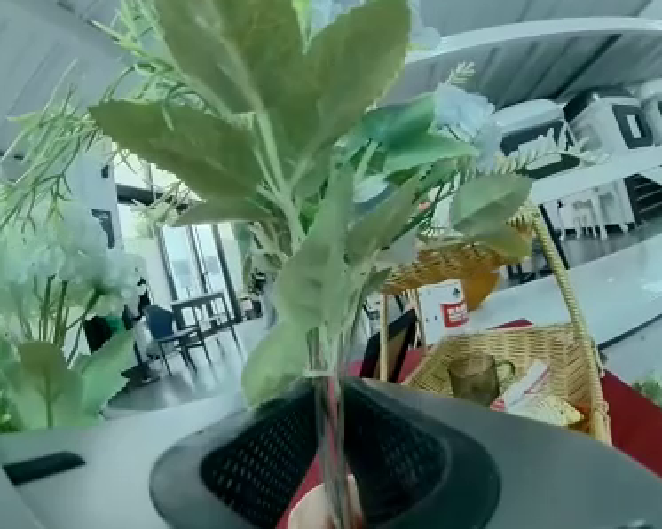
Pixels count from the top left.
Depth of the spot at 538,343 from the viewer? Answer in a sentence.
The distance between the lens and the spot at 538,343 is 302 millimetres.
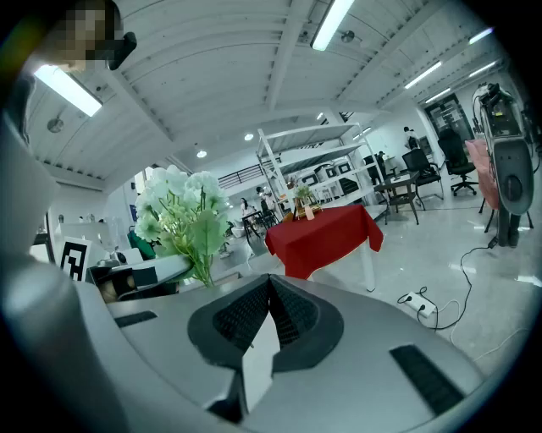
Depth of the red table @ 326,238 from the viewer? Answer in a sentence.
The distance between the lens and the red table @ 326,238 is 735 millimetres.
